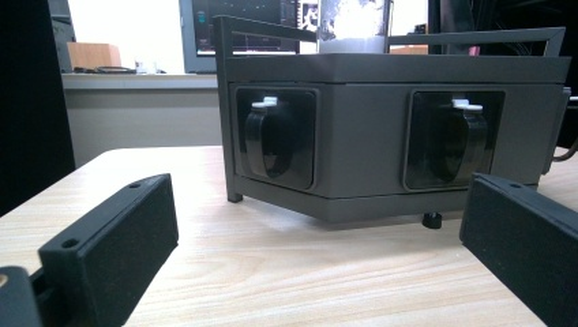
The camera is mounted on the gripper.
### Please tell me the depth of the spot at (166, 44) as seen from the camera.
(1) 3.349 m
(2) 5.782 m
1

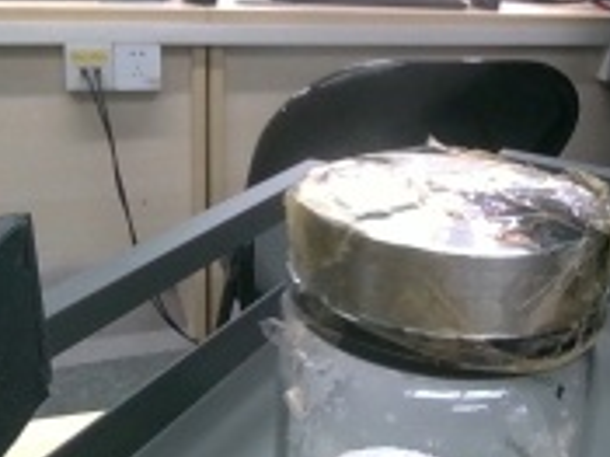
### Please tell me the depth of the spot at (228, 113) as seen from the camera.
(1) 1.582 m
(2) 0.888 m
1

